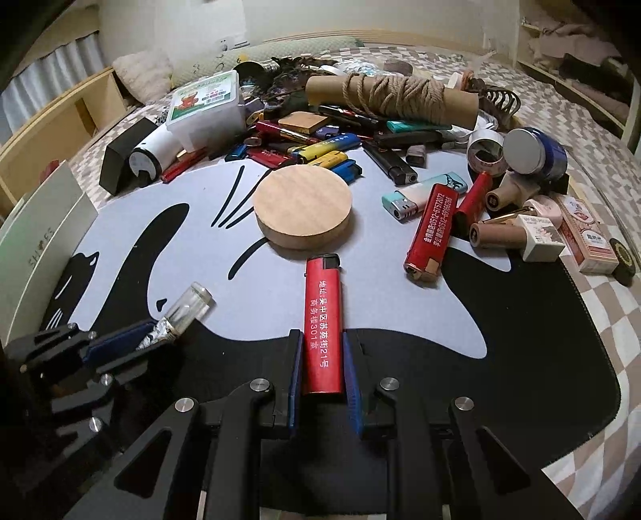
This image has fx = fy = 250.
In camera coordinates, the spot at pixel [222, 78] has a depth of 23.3 centimeters.
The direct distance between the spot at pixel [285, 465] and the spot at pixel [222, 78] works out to 40.0 centimeters.
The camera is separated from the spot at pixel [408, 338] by 11.9 centimeters.
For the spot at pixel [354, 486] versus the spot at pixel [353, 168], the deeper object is the spot at pixel [353, 168].
